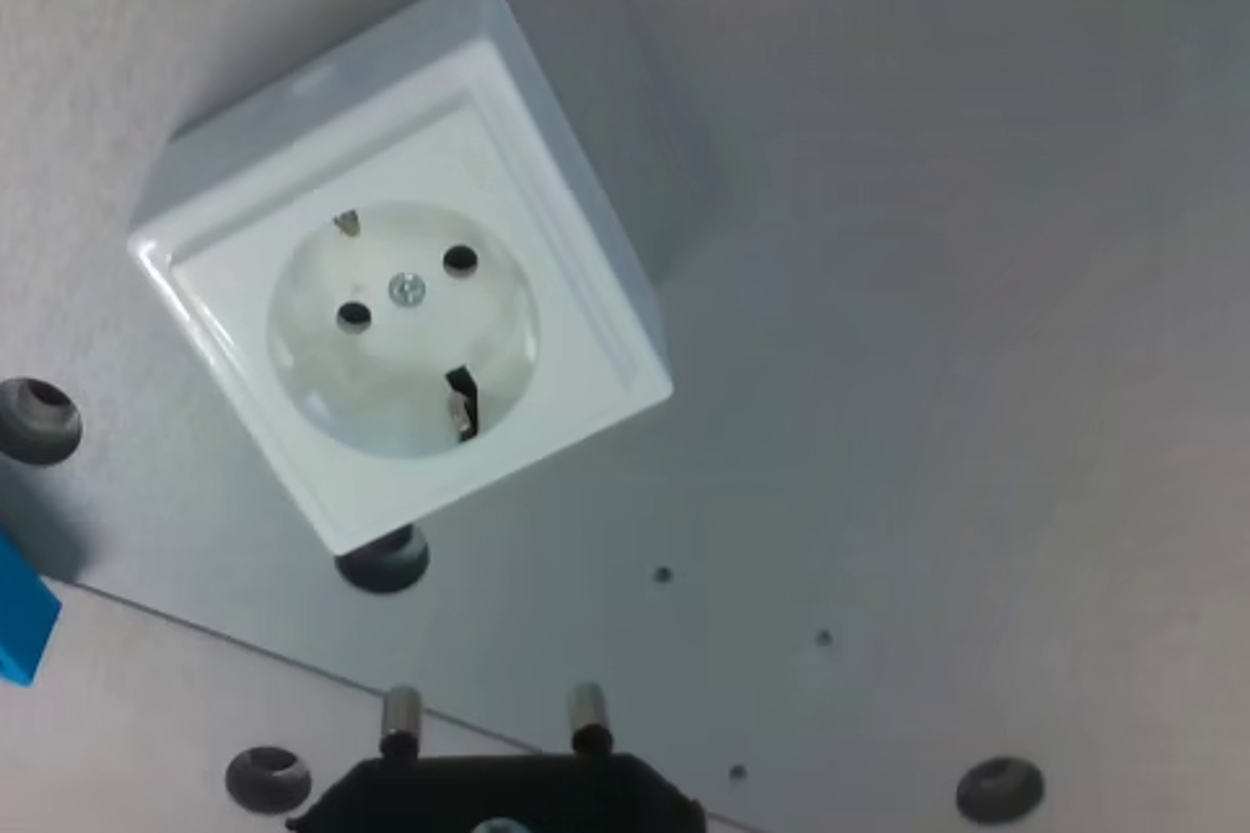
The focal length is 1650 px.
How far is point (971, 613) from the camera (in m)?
0.317
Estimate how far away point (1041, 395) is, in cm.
29.3
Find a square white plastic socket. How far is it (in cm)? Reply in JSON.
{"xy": [387, 247], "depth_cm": 24.1}
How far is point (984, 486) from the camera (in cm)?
30.2
